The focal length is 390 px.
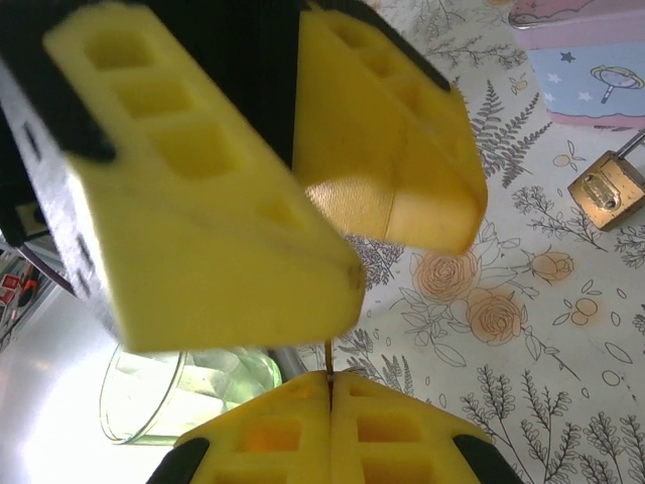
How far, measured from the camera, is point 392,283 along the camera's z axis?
0.257 m

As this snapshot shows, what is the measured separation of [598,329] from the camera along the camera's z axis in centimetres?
17.5

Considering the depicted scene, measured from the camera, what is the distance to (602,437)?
157 millimetres

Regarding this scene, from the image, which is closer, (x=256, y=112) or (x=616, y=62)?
(x=256, y=112)

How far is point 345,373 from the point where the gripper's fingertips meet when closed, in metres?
0.009

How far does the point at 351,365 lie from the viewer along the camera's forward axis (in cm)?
24.8

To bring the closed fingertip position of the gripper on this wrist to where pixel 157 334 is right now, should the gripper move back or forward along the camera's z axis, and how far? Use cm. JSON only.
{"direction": "back", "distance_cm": 3.7}

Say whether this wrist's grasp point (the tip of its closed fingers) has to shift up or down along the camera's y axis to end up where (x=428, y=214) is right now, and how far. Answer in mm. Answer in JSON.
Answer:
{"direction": "up", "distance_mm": 41}

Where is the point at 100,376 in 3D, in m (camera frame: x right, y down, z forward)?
(-0.263, 0.158, 0.456)

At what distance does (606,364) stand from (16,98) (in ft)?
0.693

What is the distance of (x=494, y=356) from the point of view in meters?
0.197

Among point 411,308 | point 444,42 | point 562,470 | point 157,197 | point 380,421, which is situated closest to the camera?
point 157,197

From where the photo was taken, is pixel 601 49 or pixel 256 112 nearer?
pixel 256 112

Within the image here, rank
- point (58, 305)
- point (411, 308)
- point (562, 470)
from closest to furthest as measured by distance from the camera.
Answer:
point (562, 470) < point (411, 308) < point (58, 305)

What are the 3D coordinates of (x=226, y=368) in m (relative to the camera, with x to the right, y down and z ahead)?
(-0.058, 0.074, 0.228)

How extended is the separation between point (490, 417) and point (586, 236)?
4.00 inches

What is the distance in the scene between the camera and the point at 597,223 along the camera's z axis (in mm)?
186

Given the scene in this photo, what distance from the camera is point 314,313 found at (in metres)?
0.053

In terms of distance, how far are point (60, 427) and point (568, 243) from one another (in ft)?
1.816

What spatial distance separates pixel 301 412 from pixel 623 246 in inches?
7.28

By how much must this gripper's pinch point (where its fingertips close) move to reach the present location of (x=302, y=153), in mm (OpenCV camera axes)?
(-7, -60, 14)

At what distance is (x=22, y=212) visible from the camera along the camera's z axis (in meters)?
0.100

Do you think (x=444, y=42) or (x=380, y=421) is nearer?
(x=380, y=421)

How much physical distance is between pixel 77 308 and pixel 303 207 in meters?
0.687

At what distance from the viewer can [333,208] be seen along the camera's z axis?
0.106 meters

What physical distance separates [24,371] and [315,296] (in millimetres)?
786

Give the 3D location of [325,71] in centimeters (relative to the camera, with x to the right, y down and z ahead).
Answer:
(0.0, -3.9, 9.0)
